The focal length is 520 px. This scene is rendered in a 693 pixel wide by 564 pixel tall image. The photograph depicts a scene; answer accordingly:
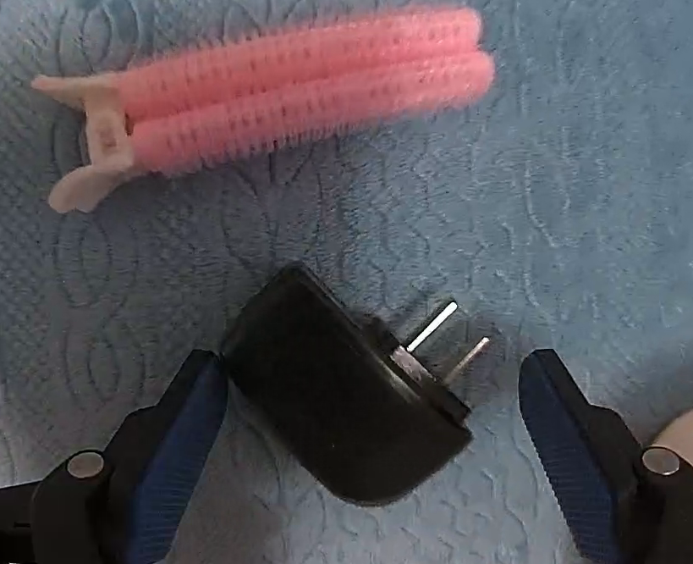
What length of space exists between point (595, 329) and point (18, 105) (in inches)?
6.91

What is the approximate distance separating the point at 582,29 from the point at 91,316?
6.28 inches

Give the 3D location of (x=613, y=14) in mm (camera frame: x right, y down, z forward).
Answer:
(82, -80, 129)

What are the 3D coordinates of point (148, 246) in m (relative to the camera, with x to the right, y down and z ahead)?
(-0.050, -0.008, 0.124)

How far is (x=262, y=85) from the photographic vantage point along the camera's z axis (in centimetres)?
10.3

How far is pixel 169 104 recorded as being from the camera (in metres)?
0.101

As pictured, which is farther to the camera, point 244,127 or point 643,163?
point 643,163

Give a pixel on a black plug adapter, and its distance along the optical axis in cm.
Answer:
(343, 395), 11.2 cm

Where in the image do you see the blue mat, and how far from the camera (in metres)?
(622,14), 0.129 metres

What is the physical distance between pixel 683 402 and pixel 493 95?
123 mm

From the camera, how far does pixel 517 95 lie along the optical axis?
0.424 ft

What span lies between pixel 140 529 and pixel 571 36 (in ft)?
0.515

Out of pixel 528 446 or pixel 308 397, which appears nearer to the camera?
pixel 308 397

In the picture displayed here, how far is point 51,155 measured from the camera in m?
0.118

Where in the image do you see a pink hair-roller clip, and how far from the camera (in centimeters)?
(276, 90), 10.4 centimeters

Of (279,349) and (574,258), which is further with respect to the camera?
(574,258)

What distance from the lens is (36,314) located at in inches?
4.84

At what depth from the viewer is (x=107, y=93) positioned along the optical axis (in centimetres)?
9.9

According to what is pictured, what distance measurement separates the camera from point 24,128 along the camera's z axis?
0.379 ft

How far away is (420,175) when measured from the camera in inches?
5.09
